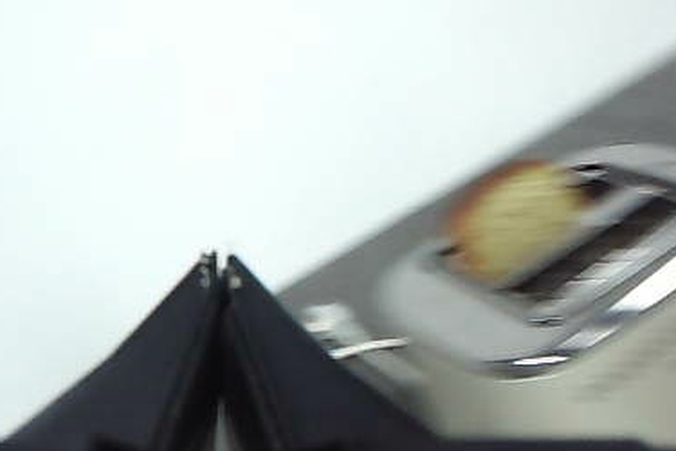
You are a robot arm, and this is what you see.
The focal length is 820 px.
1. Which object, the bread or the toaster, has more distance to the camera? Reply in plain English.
Between the bread and the toaster, the greater distance from the camera belongs to the bread.
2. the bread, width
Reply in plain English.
The real width of the bread is roughly 6.2 centimetres.
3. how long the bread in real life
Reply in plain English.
At its longest, the bread measures roughly 10.5 centimetres.
